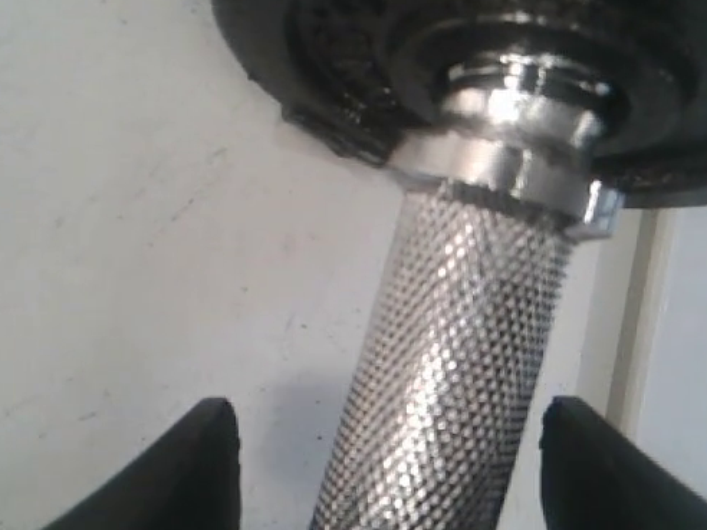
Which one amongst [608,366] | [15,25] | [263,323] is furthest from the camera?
[608,366]

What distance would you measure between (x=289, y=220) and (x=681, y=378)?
0.524 feet

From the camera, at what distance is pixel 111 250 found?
4.50 inches

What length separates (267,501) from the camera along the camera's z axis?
0.137 meters

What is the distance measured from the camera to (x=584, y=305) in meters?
0.193

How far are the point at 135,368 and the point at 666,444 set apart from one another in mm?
179

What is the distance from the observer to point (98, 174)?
0.366 ft

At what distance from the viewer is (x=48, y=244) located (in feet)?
0.357

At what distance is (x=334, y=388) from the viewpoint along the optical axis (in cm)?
14.3

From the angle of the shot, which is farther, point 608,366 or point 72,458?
point 608,366

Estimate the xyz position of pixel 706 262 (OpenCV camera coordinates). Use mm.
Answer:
(116, -1, 231)

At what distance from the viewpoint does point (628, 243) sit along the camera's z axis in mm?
204

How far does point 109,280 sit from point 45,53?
0.035m

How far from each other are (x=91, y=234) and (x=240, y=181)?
0.027 meters

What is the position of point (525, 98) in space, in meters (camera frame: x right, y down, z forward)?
(0.020, -0.019, 0.080)

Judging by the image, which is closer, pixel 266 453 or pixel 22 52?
pixel 22 52

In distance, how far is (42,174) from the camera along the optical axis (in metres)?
0.107
